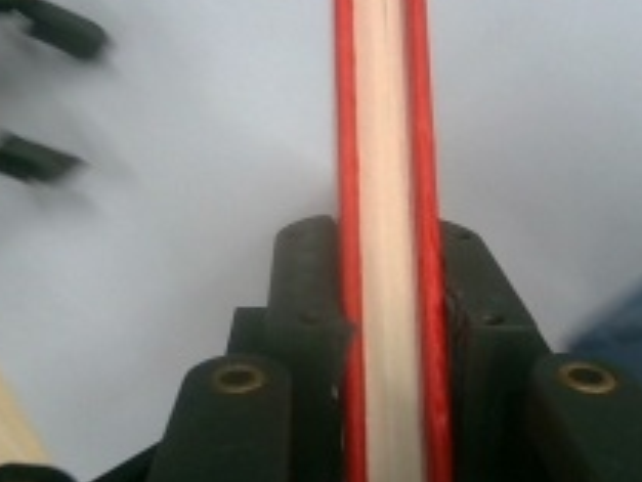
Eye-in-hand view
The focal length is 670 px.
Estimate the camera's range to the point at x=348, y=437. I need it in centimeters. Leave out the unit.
7.9
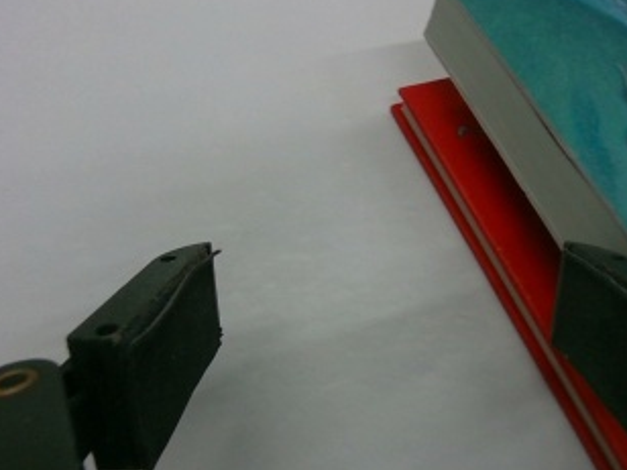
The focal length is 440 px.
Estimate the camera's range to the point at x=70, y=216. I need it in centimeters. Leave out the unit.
13.6
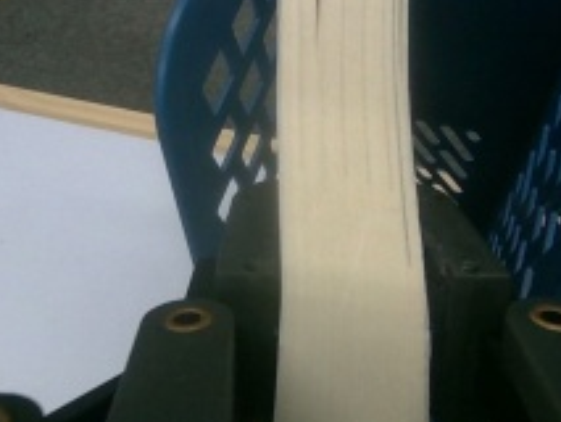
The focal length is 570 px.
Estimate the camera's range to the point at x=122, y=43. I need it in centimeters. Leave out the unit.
129.3
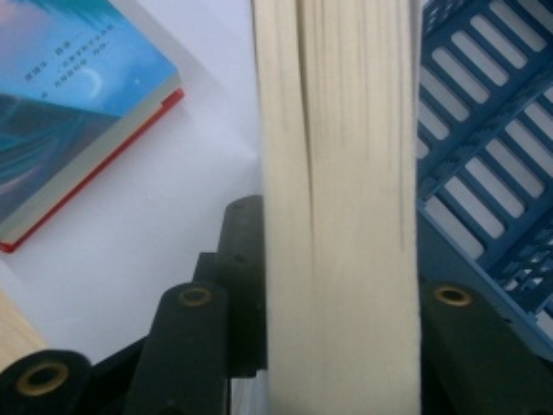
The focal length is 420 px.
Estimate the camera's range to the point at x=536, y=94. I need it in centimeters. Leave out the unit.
24.3
